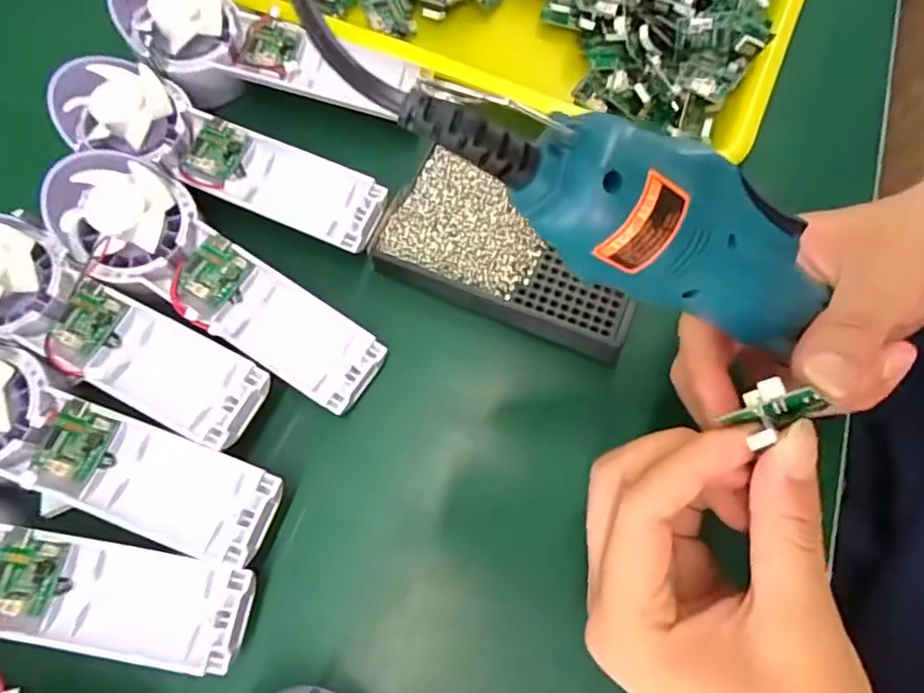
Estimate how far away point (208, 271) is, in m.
0.263
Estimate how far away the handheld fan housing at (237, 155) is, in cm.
30.5
